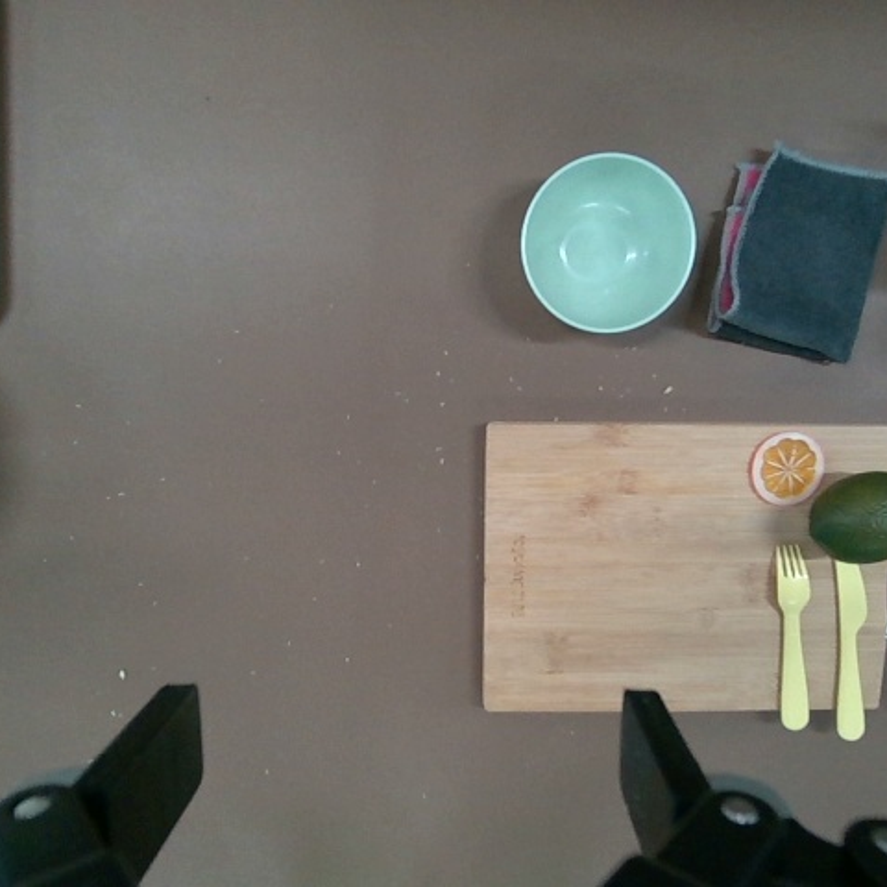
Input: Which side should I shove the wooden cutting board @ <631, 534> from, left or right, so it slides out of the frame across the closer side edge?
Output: left
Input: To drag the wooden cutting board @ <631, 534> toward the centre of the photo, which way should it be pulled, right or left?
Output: left
